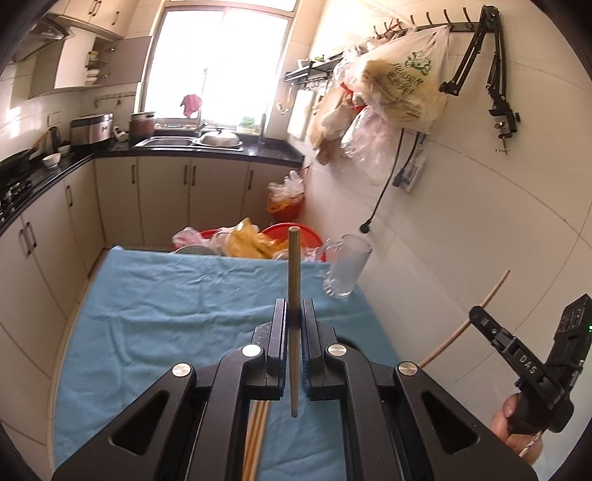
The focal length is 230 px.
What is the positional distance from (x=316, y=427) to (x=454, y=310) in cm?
40.0

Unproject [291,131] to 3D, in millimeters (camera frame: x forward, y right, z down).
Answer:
(1562, -22, -867)

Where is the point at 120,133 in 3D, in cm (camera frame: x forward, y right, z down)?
(124.0, -138.7, -90.0)

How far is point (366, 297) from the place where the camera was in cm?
76.5

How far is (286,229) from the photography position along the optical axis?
1047 millimetres

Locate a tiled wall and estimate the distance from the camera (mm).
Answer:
(481,204), 373 mm

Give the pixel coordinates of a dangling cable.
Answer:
(381, 200)

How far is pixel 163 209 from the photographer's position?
4.422 feet

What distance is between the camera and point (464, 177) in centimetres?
41.0

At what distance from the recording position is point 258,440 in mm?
249

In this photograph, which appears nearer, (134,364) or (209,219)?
(134,364)

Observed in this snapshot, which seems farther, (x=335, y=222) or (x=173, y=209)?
(x=173, y=209)

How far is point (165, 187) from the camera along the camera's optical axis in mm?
1267

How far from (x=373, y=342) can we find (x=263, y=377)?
48.9cm

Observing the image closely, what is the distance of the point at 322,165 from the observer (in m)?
1.149

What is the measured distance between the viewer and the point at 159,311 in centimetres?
39.7

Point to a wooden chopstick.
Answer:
(294,266)

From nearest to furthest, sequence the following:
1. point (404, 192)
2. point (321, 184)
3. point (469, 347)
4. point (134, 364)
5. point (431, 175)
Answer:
point (134, 364) → point (469, 347) → point (431, 175) → point (404, 192) → point (321, 184)

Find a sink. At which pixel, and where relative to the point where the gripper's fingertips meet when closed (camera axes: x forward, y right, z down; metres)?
(185, 143), offset (1.174, -0.742, -0.739)

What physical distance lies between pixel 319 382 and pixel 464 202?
549 mm

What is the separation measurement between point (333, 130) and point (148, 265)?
2.755ft

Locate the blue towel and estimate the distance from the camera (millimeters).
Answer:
[166,315], 397 millimeters

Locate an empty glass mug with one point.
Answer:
[346, 268]
